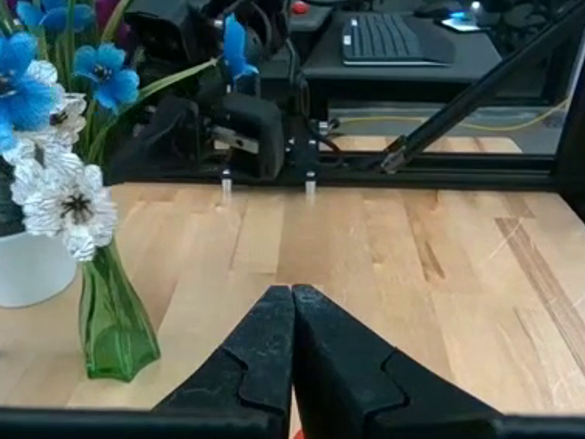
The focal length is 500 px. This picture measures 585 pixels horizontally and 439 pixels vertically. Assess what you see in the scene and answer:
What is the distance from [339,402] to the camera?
0.070 m

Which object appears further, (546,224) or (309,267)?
(546,224)

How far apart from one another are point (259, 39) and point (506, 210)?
36.4 centimetres

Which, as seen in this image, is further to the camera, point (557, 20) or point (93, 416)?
point (557, 20)

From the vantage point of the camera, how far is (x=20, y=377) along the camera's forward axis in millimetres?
373

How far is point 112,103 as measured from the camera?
0.251 meters

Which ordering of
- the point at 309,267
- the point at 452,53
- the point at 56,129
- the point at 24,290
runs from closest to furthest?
the point at 56,129 → the point at 24,290 → the point at 309,267 → the point at 452,53

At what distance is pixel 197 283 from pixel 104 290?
13.6 cm

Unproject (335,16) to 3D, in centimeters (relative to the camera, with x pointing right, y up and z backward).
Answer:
(9.5, 46.7, -117.6)

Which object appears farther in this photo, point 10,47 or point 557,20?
point 557,20

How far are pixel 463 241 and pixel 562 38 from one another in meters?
0.236

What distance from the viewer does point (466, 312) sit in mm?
461

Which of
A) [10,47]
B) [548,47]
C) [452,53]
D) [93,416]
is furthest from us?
[452,53]

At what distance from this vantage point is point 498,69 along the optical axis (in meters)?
0.588

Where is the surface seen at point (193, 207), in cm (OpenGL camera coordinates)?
(-12.6, 1.6, -62.1)

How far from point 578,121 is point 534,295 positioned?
0.244 metres

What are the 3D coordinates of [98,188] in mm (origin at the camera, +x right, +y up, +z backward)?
(-101, 16, -250)

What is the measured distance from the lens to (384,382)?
2.61 inches

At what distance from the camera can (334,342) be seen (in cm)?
7.9

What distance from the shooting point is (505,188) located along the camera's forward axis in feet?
2.171

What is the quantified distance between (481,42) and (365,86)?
1.060 ft

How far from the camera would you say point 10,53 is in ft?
0.667

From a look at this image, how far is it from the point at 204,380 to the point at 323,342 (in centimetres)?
2.2
